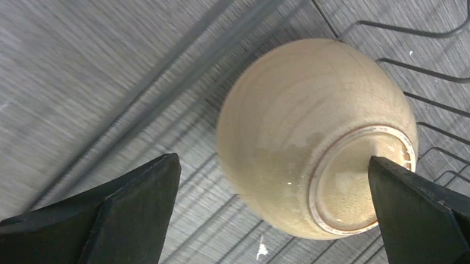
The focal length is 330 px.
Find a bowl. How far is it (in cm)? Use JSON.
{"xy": [317, 112], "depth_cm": 14.0}
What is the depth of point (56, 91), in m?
0.175
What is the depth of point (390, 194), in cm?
11.7
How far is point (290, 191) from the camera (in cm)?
14.5
